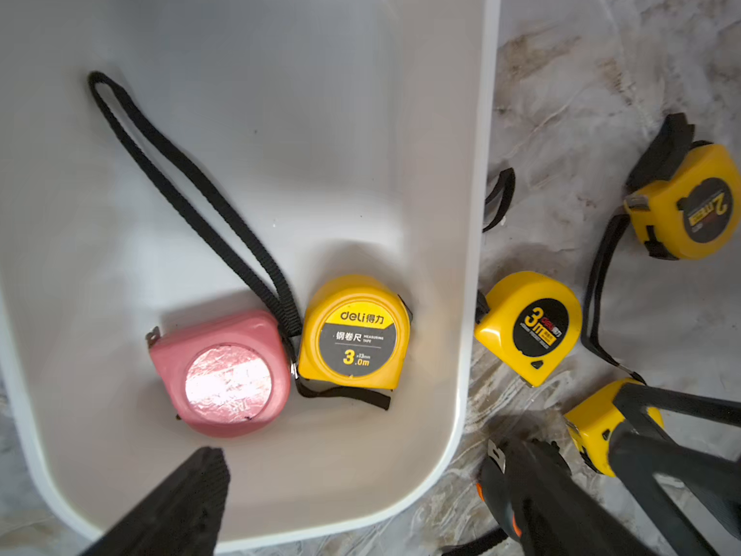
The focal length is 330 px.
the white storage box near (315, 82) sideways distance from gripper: 2.5cm left
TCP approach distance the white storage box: 12.2cm
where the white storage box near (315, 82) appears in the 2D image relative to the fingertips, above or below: above
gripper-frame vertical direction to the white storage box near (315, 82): up
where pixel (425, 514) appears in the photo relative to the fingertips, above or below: below
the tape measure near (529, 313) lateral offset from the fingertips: 9.2cm right
